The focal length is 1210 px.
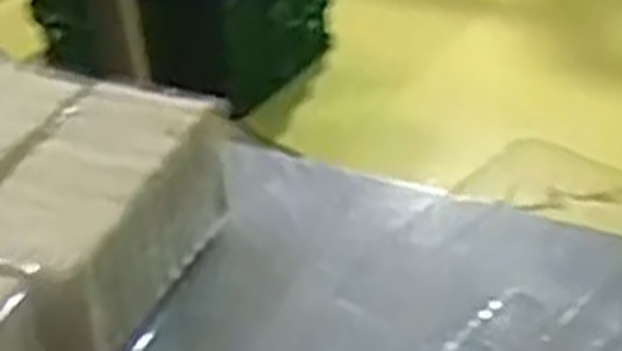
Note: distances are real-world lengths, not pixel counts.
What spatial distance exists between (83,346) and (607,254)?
0.355 meters

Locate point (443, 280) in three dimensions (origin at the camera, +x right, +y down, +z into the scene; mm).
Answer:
(95, 76, 866)

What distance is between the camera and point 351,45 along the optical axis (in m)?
2.832

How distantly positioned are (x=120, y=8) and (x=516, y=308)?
5.720 ft

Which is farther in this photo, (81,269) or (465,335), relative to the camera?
(465,335)

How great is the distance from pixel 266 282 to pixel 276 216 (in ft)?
0.316

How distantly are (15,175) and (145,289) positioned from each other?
112 millimetres

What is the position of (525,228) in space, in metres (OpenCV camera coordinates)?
(0.152, 0.037, 0.848)

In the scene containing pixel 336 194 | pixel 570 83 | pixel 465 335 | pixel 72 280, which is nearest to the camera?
pixel 72 280

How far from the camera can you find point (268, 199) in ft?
3.105

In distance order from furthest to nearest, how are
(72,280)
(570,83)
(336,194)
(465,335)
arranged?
(570,83) > (336,194) > (465,335) > (72,280)

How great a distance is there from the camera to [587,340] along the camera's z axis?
0.803 m

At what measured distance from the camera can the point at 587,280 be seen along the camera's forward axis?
0.807m

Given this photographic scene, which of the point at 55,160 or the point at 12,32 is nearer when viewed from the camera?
the point at 55,160

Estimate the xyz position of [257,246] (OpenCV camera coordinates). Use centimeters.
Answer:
(-3.8, 5.1, 87.5)

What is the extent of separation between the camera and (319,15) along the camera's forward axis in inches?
114.56

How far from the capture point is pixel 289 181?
0.973 meters

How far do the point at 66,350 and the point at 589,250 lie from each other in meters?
0.357

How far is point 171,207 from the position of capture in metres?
0.814

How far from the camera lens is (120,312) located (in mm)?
800

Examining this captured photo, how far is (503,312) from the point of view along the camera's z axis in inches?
32.87

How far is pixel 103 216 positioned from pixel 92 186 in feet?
0.090

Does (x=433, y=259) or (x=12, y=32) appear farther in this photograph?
(x=12, y=32)
